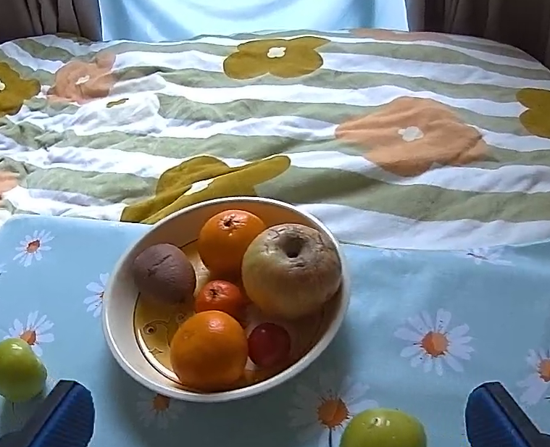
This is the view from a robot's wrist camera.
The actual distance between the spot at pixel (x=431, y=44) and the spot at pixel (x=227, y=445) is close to 44.3 inches.
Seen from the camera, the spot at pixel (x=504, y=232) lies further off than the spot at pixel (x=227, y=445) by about 13.1 inches.
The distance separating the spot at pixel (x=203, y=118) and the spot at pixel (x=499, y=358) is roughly 31.6 inches.
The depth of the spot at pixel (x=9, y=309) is 15.3 inches.
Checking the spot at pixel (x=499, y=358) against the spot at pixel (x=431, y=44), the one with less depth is the spot at pixel (x=499, y=358).
